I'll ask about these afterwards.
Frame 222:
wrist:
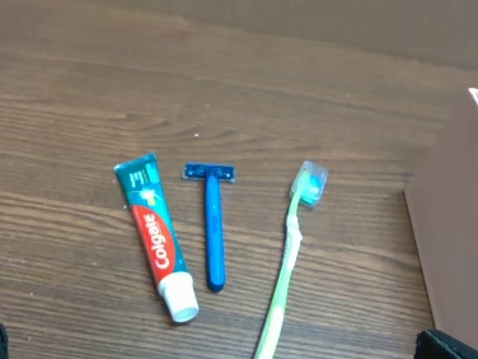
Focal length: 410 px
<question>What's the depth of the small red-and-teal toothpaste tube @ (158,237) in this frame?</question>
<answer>About 10.2in</answer>
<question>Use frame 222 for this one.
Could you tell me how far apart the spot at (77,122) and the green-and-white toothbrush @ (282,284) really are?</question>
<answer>About 9.0in</answer>
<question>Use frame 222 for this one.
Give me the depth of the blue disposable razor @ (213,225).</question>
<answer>About 11.4in</answer>
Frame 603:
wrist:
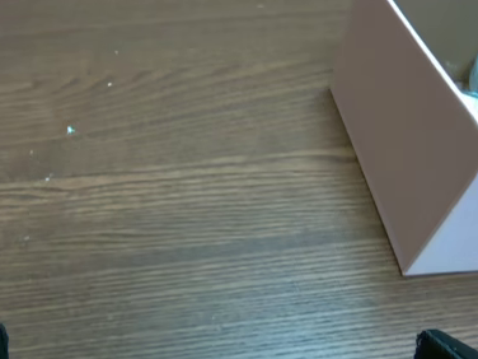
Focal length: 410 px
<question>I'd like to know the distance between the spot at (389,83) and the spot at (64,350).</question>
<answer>About 9.3in</answer>
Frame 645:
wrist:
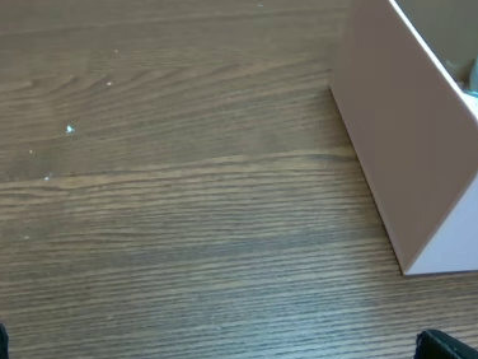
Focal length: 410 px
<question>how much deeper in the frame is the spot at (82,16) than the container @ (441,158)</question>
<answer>About 8.8in</answer>
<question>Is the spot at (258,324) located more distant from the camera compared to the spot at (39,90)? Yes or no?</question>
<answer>No</answer>
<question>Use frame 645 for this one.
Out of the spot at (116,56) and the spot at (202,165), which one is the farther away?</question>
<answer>The spot at (116,56)</answer>
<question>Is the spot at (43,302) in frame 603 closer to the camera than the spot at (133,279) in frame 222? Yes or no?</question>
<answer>Yes</answer>
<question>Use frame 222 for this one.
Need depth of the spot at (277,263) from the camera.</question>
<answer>About 11.3in</answer>
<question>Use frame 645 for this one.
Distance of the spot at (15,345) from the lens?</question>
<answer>About 8.0in</answer>
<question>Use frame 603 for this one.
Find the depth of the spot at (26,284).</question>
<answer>About 8.9in</answer>
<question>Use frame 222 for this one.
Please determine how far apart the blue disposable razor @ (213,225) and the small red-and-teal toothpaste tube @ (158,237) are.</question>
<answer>About 1.8in</answer>
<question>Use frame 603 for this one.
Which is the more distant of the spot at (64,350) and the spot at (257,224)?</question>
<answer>The spot at (257,224)</answer>
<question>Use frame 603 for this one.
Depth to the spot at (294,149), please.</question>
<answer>About 12.3in</answer>
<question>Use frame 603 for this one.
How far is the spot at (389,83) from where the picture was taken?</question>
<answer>About 10.1in</answer>
